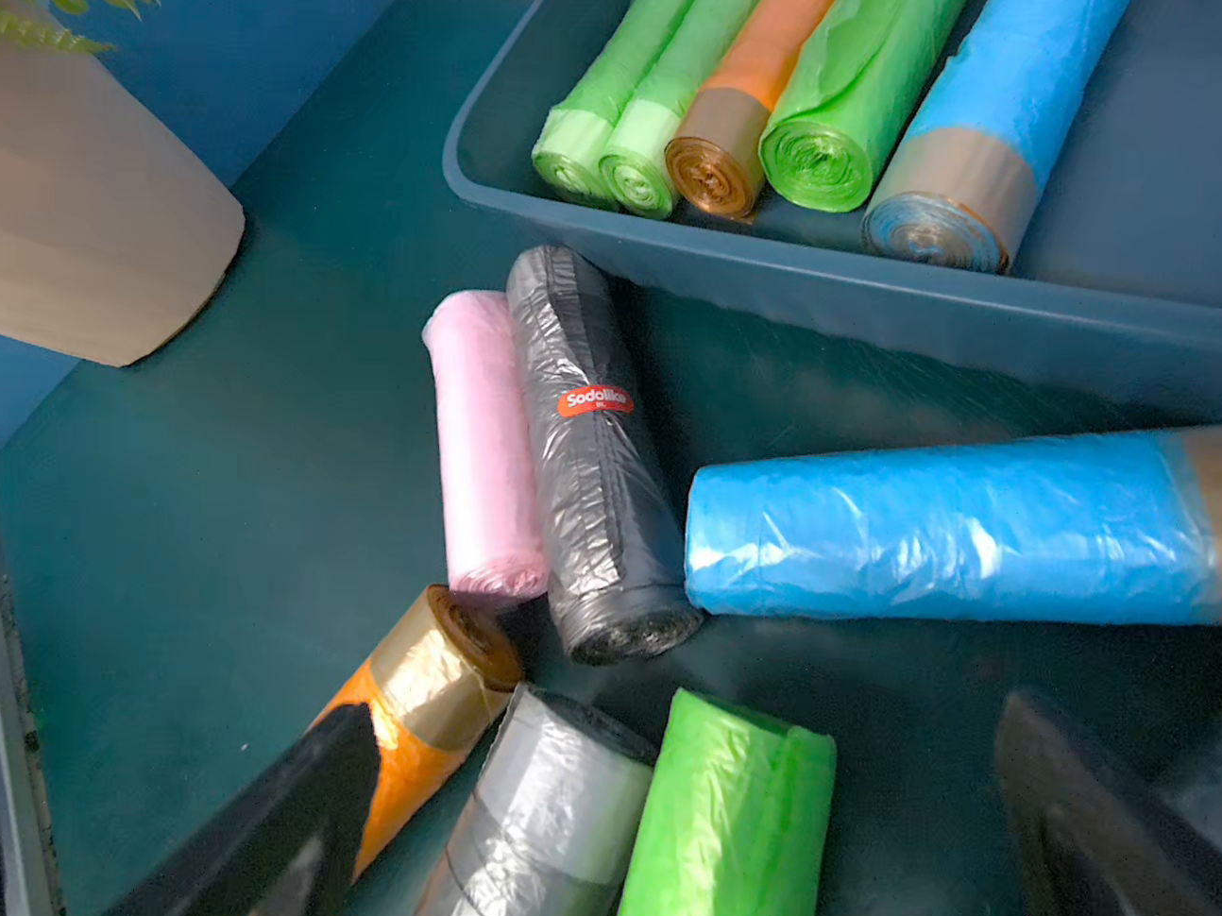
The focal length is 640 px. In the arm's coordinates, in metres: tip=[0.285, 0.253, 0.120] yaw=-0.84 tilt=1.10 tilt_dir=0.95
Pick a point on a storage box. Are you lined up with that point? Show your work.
Storage box: pixel (832, 310)
Where the gripper would land if lowered vertically: (801, 795)
Error right in the picture ≈ 0.027 m
Error up in the picture ≈ 0.125 m
Picture right, in the arm's axes = (cos(yaw), sin(yaw)) = (cos(-0.84), sin(-0.84)) = (0.667, -0.745)
Picture up, in the arm's axes = (-sin(yaw), cos(yaw)) = (0.745, 0.667)
Move = error right × picture right + error up × picture up = 0.027 × (0.667, -0.745) + 0.125 × (0.745, 0.667) = (0.111, 0.063) m
Goal = tip + move = (0.285, 0.253) + (0.111, 0.063) = (0.396, 0.316) m
Distance to move = √(0.111² + 0.063²) = 0.128 m
Lined up (within 0.02 m)? 0.128 ≥ 0.02, so no
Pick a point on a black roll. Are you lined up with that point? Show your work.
Black roll: pixel (599, 488)
Where the gripper would land if lowered vertically: (801, 795)
Error right in the picture ≈ -0.053 m
Error up in the picture ≈ 0.080 m
Picture right, in the arm's axes = (cos(yaw), sin(yaw)) = (cos(-0.84), sin(-0.84)) = (0.667, -0.745)
Picture up, in the arm's axes = (-sin(yaw), cos(yaw)) = (0.745, 0.667)
Move = error right × picture right + error up × picture up = -0.053 × (0.667, -0.745) + 0.080 × (0.745, 0.667) = (0.024, 0.093) m
Goal = tip + move = (0.285, 0.253) + (0.024, 0.093) = (0.309, 0.346) m
Distance to move = √(0.024² + 0.093²) = 0.096 m
Lined up (within 0.02 m)? 0.096 ≥ 0.02, so no
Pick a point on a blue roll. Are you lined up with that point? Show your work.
Blue roll: pixel (1018, 44)
Where the gripper would land if lowered vertically: (801, 795)
Error right in the picture ≈ 0.101 m
Error up in the picture ≈ 0.195 m
Picture right, in the arm's axes = (cos(yaw), sin(yaw)) = (cos(-0.84), sin(-0.84)) = (0.667, -0.745)
Picture up, in the arm's axes = (-sin(yaw), cos(yaw)) = (0.745, 0.667)
Move = error right × picture right + error up × picture up = 0.101 × (0.667, -0.745) + 0.195 × (0.745, 0.667) = (0.213, 0.055) m
Goal = tip + move = (0.285, 0.253) + (0.213, 0.055) = (0.498, 0.308) m
Distance to move = √(0.213² + 0.055²) = 0.220 m
Lined up (within 0.02 m)? 0.220 ≥ 0.02, so no
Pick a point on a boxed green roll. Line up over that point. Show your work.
Boxed green roll: pixel (883, 37)
Where the gripper would land if lowered vertically: (801, 795)
Error right in the picture ≈ 0.063 m
Error up in the picture ≈ 0.220 m
Picture right, in the arm's axes = (cos(yaw), sin(yaw)) = (cos(-0.84), sin(-0.84)) = (0.667, -0.745)
Picture up, in the arm's axes = (-sin(yaw), cos(yaw)) = (0.745, 0.667)
Move = error right × picture right + error up × picture up = 0.063 × (0.667, -0.745) + 0.220 × (0.745, 0.667) = (0.206, 0.100) m
Goal = tip + move = (0.285, 0.253) + (0.206, 0.100) = (0.491, 0.353) m
Distance to move = √(0.206² + 0.100²) = 0.229 m
Lined up before the move (within 0.02 m)? 0.229 ≥ 0.02, so no
